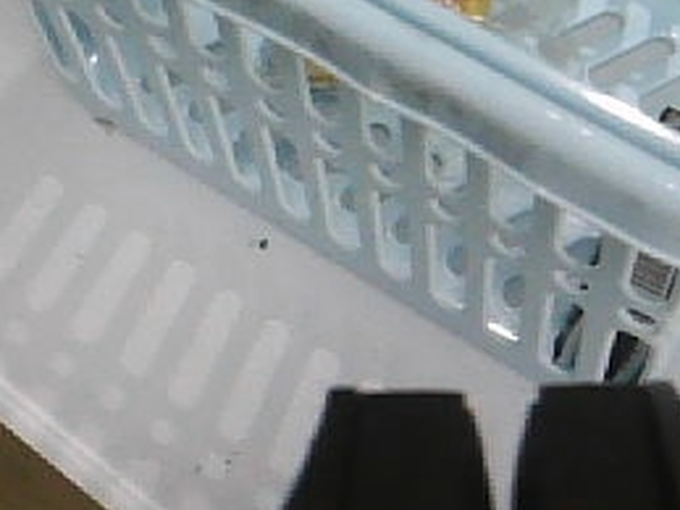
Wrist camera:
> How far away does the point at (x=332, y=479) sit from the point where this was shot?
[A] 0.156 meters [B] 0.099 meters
[B] 0.099 meters
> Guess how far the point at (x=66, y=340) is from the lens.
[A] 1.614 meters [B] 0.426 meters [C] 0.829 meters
[B] 0.426 meters
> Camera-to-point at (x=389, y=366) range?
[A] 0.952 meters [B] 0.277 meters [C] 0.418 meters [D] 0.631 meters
[C] 0.418 meters
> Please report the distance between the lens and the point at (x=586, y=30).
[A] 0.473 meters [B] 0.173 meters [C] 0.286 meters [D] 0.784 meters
[A] 0.473 meters
